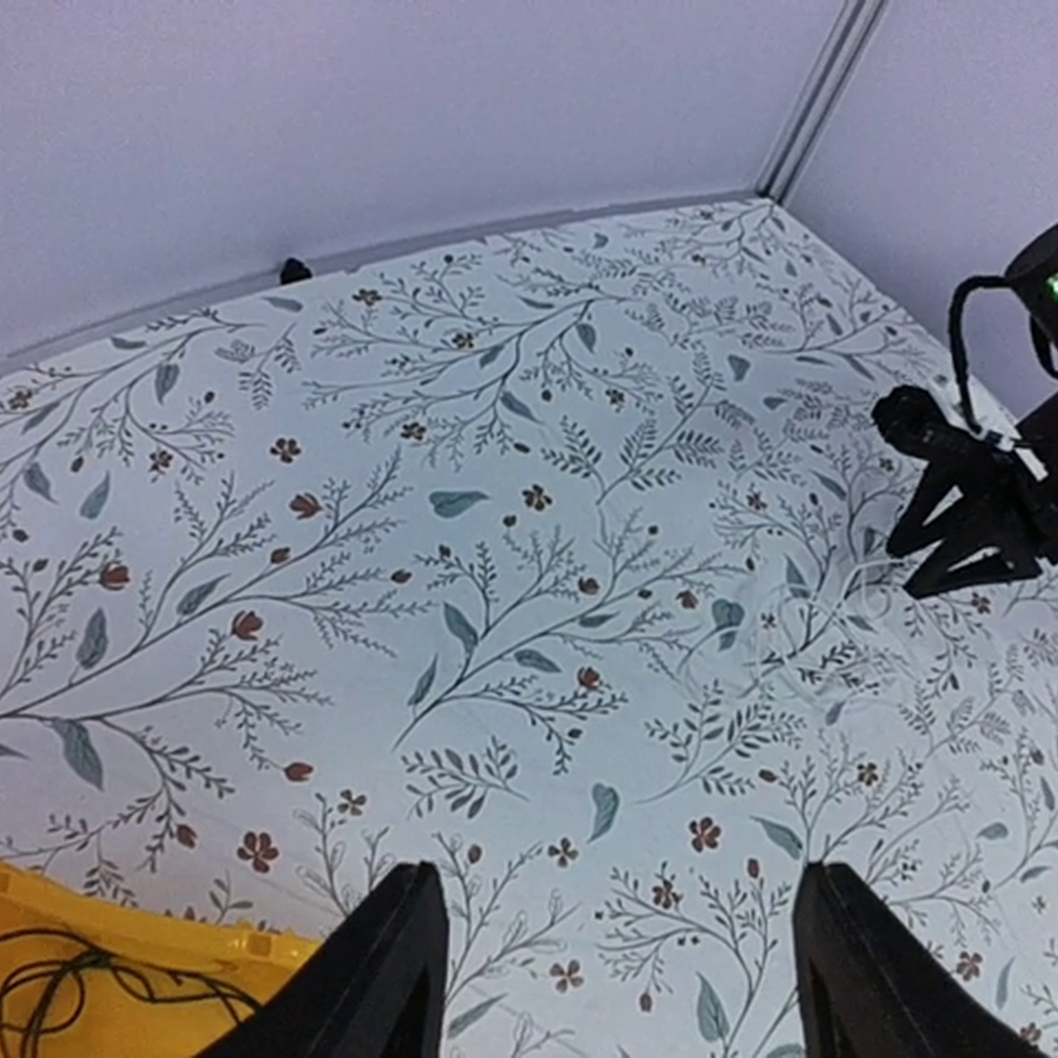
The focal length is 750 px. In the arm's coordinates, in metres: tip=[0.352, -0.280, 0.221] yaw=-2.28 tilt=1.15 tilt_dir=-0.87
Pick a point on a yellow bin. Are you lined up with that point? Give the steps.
Yellow bin: pixel (12, 891)
Where the gripper would land if lowered vertically: (442, 977)
Offset right in the image ~ -0.147 m
Offset up in the image ~ -0.008 m, ignoring height (the point only appears above the landing spot because of the viewpoint)
Image right, in the arm's axes = (cos(yaw), sin(yaw)) = (cos(-2.28), sin(-2.28)) = (-0.651, -0.759)
Image up, in the arm's axes = (-sin(yaw), cos(yaw)) = (0.759, -0.651)
Move = offset right * image right + offset up * image up = -0.147 * (-0.651, -0.759) + (-0.008) * (0.759, -0.651) = (0.090, 0.117) m
Goal = tip + move = (0.352, -0.280) + (0.090, 0.117) = (0.442, -0.163) m
Distance to move = sqrt(0.090**2 + 0.117**2) = 0.148 m
Lined up (within 0.02 m)? 0.148 >= 0.02, so no
